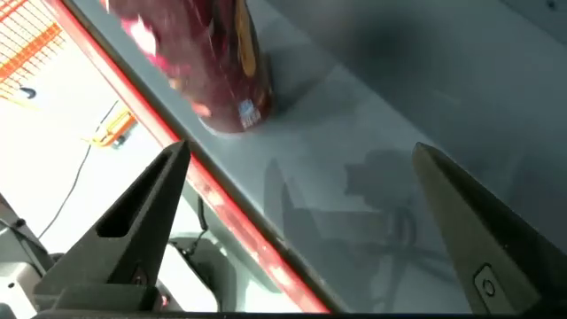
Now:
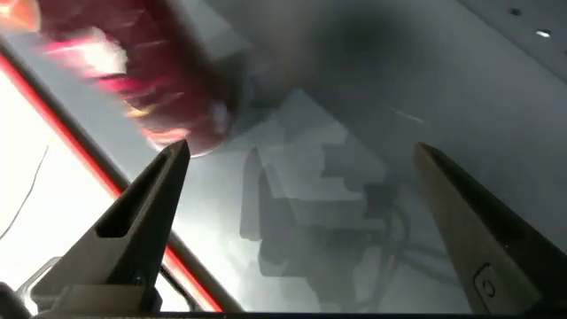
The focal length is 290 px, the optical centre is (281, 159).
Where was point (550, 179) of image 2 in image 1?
[549, 124]
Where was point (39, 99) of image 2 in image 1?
[99, 50]
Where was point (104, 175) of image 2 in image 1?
[149, 109]
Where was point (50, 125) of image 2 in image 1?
[106, 70]
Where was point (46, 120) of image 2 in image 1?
[104, 67]
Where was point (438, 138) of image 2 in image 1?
[443, 87]
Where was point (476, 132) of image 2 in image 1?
[478, 82]
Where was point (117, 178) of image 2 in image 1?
[160, 112]
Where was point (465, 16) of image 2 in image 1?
out of view
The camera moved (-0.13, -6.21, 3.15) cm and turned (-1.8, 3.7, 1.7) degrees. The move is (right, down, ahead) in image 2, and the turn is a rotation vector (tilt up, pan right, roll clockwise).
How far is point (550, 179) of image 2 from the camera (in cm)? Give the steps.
Same point in image 1: (549, 124)
Lens distortion: small
Without the rotation = (549, 124) rotated by (1.8, -3.7, -1.7) degrees = (516, 110)
Parallax in y = 110 - 179 = -69 px
Pixels from centre = 110 - 159 = -49 px
Depth = (focal length × move down - pixels from centre × move ahead) / parallax = (290 × (-6.21) - (-49) × 3.15) / (-69) = (-1800.9 - (-154.35)) / (-69) = -1646.55 / (-69) = 23.9 cm
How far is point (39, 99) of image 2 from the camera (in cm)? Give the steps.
Same point in image 1: (99, 50)
Lens distortion: small
Without the rotation = (99, 50) rotated by (1.8, -3.7, -1.7) degrees = (66, 40)
Parallax in y = 40 - 99 = -59 px
Pixels from centre = 40 - 159 = -119 px
Depth = (focal length × move down - pixels from centre × move ahead) / parallax = (290 × (-6.21) - (-119) × 3.15) / (-59) = (-1800.9 - (-374.85)) / (-59) = -1426.05 / (-59) = 24.2 cm
